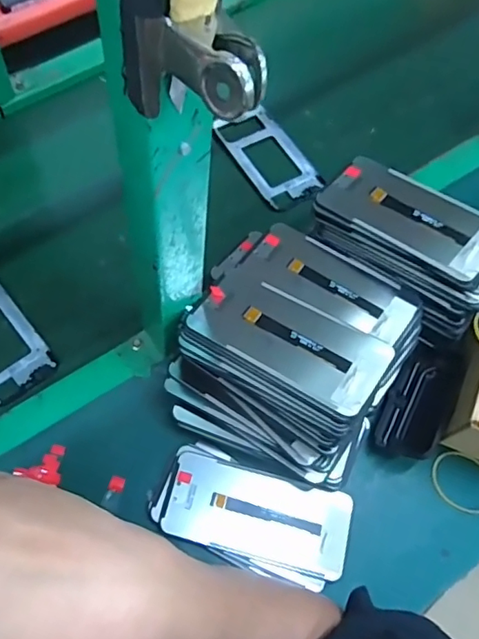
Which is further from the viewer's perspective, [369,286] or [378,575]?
[369,286]

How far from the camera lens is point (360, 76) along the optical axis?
2.480 ft

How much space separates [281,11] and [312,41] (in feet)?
0.235

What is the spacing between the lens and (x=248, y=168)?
659 mm

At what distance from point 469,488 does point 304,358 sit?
0.683 ft

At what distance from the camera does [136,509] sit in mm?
443

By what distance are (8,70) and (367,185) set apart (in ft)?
1.519

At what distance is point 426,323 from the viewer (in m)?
0.509

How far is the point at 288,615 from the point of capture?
0.949ft

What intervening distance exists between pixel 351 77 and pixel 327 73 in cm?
3.4

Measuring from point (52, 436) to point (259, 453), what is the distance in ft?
0.629

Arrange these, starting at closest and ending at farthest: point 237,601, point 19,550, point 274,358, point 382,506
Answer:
point 19,550
point 237,601
point 274,358
point 382,506

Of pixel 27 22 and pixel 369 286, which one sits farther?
pixel 27 22

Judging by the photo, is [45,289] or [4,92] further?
[4,92]

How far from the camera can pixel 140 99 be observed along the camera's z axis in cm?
25.3

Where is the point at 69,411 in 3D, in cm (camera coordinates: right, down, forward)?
(-16.3, 8.9, 48.8)

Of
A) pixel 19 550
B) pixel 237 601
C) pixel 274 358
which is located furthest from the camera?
pixel 274 358

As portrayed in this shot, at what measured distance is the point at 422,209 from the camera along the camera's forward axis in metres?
0.508

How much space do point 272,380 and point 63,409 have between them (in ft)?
0.674

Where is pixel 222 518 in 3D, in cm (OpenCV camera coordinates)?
(-1.5, 17.1, 44.2)

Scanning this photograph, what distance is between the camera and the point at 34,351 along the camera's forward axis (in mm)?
519

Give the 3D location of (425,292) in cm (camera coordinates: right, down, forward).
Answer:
(15.9, -2.0, 49.1)

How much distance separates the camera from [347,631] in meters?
0.304
